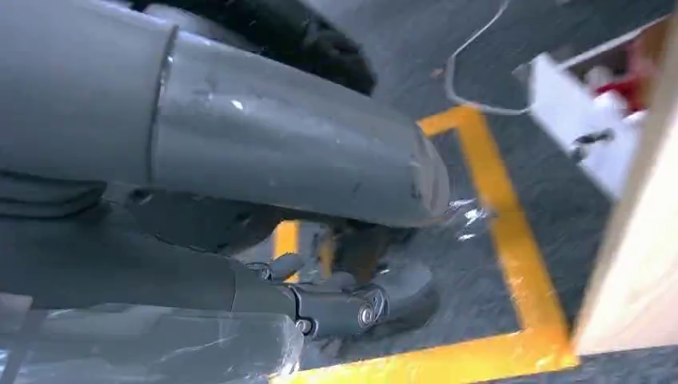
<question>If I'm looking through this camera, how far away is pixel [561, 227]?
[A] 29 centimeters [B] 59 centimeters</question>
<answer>B</answer>
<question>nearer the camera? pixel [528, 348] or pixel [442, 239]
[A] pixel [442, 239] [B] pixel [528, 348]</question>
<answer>B</answer>
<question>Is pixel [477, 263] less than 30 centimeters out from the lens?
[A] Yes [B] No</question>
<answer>B</answer>
